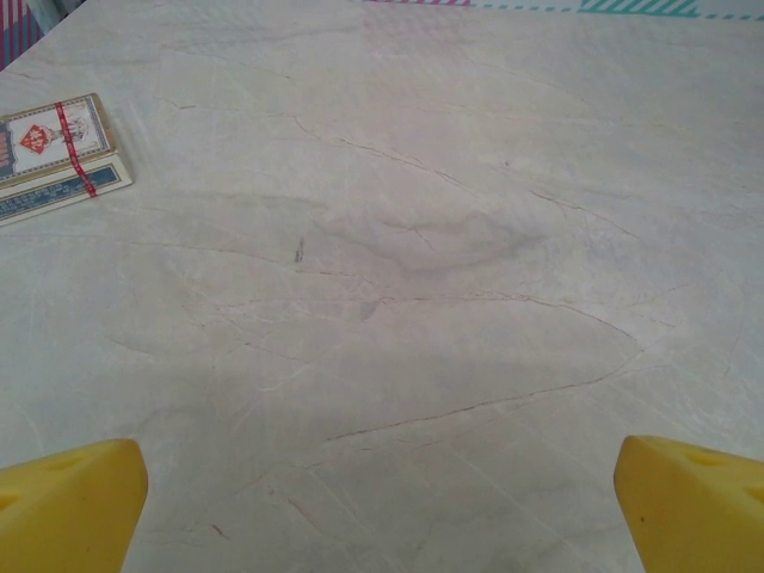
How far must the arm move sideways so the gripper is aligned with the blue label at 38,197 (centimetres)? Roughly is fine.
left by 15cm

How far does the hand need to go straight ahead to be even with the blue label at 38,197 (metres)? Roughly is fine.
0.14m

